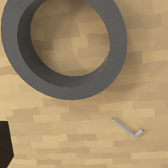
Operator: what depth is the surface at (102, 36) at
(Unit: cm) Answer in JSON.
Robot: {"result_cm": 15.4}
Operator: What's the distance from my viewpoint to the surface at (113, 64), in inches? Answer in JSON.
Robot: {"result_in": 5.5}
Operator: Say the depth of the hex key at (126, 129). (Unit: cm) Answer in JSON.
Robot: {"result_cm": 19.3}
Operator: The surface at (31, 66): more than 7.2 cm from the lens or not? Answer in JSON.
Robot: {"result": true}
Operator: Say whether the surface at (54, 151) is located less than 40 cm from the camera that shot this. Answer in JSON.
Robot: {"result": true}
